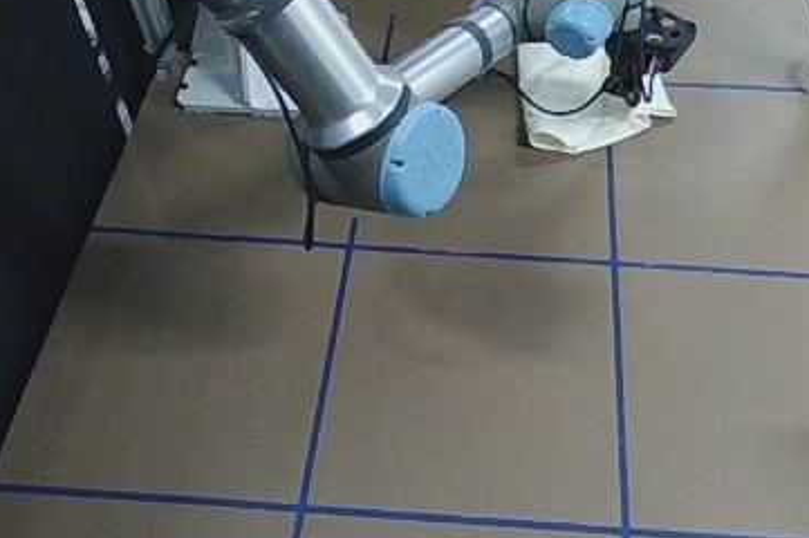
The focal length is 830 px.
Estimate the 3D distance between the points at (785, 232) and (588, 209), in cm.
30.2
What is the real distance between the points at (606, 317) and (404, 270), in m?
0.302
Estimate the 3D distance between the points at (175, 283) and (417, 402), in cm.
40.8
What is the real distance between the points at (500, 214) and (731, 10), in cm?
67.4
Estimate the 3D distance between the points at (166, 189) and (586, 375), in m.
0.717
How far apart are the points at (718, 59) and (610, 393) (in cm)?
72.4
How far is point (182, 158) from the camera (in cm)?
135.6
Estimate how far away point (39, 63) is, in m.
1.165
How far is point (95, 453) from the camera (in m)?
1.057
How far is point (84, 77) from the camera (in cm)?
130.3
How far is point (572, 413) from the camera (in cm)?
109.2
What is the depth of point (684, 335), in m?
1.164
